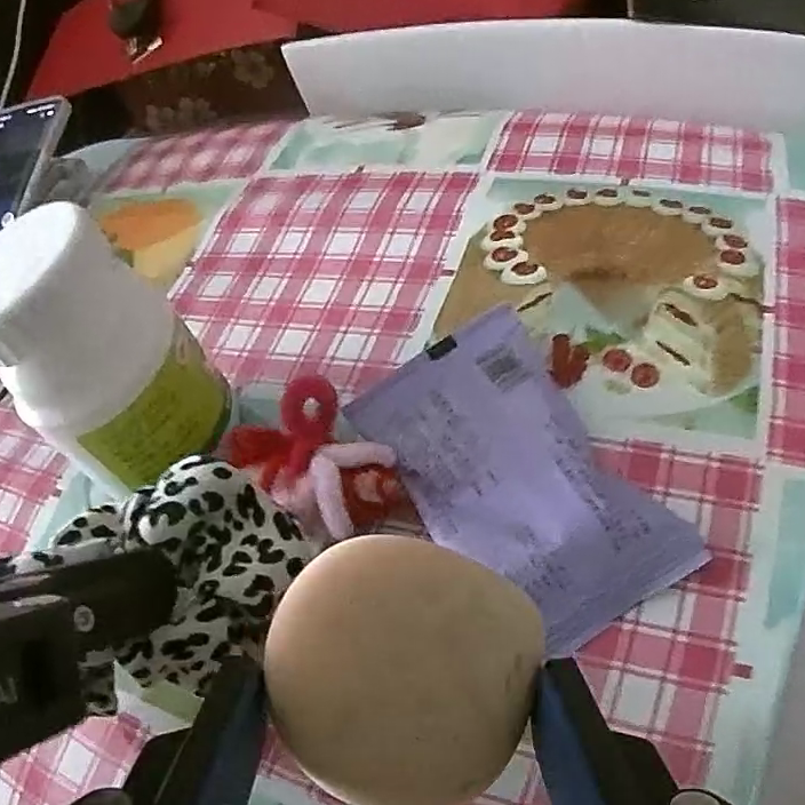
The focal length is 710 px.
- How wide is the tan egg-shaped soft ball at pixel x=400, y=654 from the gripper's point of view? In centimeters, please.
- 5 centimeters
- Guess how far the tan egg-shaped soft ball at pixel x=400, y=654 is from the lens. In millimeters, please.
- 111 millimeters
